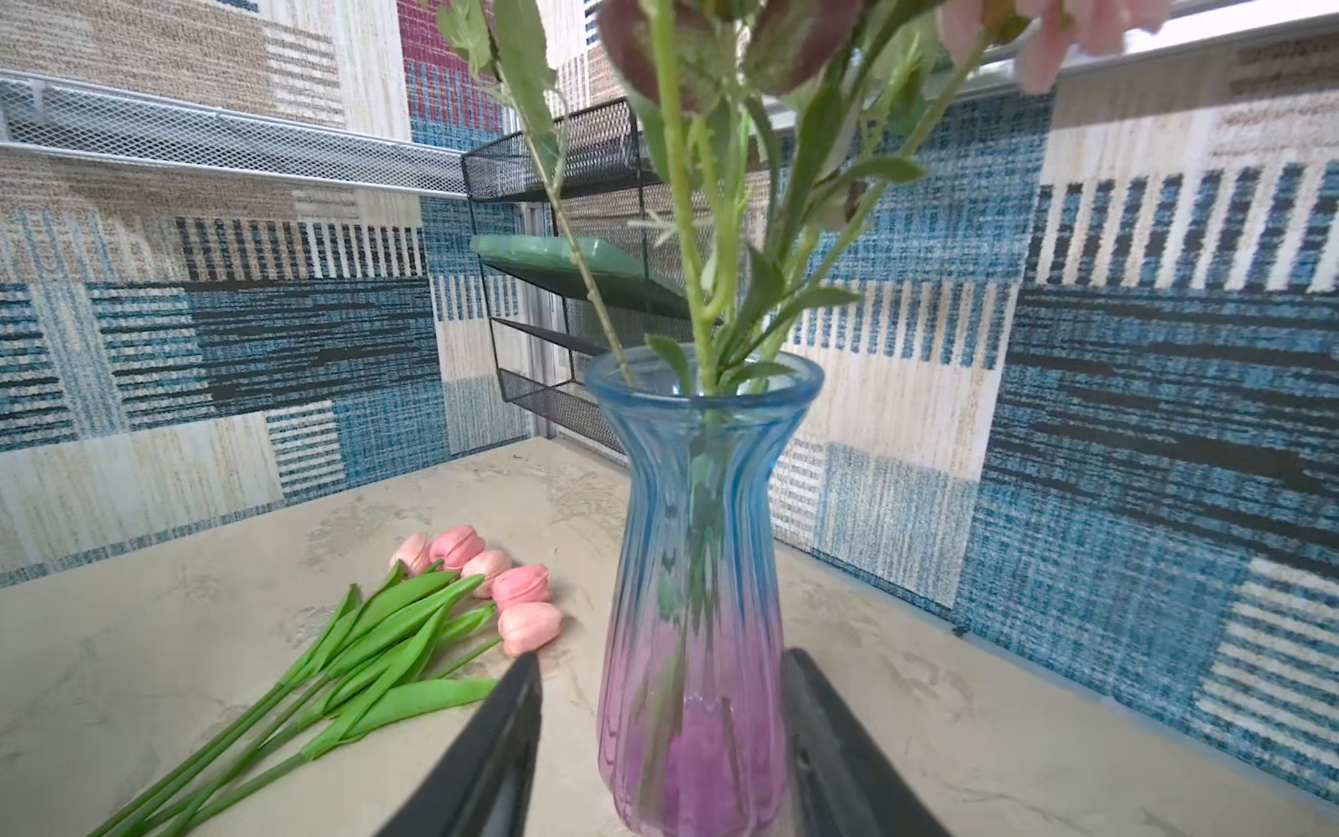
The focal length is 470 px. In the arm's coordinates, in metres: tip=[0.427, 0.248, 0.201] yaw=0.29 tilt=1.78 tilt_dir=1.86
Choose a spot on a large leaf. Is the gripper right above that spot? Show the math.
Large leaf: pixel (802, 30)
Where the gripper would land: below the picture
Gap right in the picture ≈ 0.026 m
Gap up in the picture ≈ 0.032 m
Picture right, in the arm's axes = (cos(yaw), sin(yaw)) = (cos(0.29), sin(0.29)) = (0.958, 0.286)
Picture up, in the arm's axes = (-sin(yaw), cos(yaw)) = (-0.286, 0.958)
Move = gap right × picture right + gap up × picture up = 0.026 × (0.958, 0.286) + 0.032 × (-0.286, 0.958) = (0.016, 0.038) m
Goal = tip + move = (0.427, 0.248) + (0.016, 0.038) = (0.443, 0.286) m
Length of the move = √(0.016² + 0.038²) = 0.041 m
Lined up (within 0.02 m)? 0.041 ≥ 0.02, so no
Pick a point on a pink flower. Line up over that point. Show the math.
Pink flower: pixel (527, 623)
Where the gripper would land: below the picture
Gap right in the picture ≈ -0.098 m
Gap up in the picture ≈ 0.218 m
Picture right, in the arm's axes = (cos(yaw), sin(yaw)) = (cos(0.29), sin(0.29)) = (0.958, 0.286)
Picture up, in the arm's axes = (-sin(yaw), cos(yaw)) = (-0.286, 0.958)
Move = gap right × picture right + gap up × picture up = -0.098 × (0.958, 0.286) + 0.218 × (-0.286, 0.958) = (-0.156, 0.181) m
Goal = tip + move = (0.427, 0.248) + (-0.156, 0.181) = (0.271, 0.429) m
Length of the move = √((-0.156)² + 0.181²) = 0.239 m
Already lined up (within 0.02 m)? 0.239 ≥ 0.02, so no
